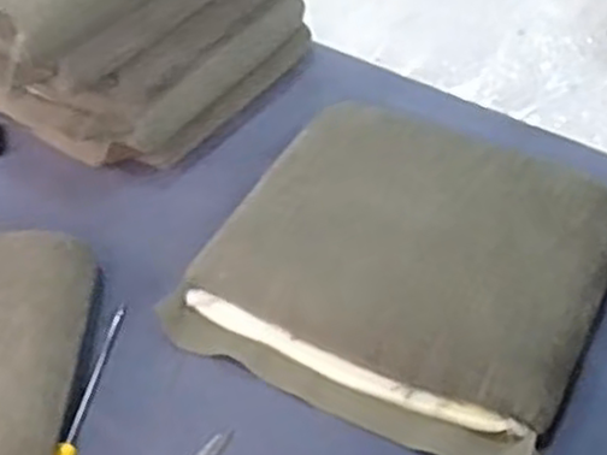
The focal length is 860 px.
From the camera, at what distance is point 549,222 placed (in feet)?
3.414

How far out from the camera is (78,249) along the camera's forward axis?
1.038m

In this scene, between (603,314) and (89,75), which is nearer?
(603,314)

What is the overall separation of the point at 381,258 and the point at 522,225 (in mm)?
180

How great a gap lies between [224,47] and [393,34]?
0.637 m

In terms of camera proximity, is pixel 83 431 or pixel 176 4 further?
pixel 176 4

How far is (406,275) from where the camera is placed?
3.248ft

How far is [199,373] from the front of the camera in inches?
38.58

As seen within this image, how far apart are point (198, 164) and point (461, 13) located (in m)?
0.845

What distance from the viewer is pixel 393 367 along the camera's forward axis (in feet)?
3.128

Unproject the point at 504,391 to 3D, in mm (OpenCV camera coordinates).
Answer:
(211, 173, 900)

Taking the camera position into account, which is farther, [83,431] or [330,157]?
[330,157]

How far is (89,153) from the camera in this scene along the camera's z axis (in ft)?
4.180

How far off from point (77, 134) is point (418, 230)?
487mm

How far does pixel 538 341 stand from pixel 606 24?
42.25 inches

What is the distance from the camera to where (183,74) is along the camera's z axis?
4.012 feet

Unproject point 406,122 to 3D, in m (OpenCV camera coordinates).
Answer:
(0.138, -0.141, 1.140)

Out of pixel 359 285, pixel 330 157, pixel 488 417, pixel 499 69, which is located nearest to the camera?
pixel 488 417

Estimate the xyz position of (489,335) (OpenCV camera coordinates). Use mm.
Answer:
(204, 118, 935)

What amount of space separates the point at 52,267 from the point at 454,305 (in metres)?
0.465

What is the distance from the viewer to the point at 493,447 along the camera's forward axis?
0.881m

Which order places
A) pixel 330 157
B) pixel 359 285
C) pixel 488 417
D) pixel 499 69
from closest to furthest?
pixel 488 417, pixel 359 285, pixel 330 157, pixel 499 69

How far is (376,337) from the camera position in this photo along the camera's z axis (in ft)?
3.180
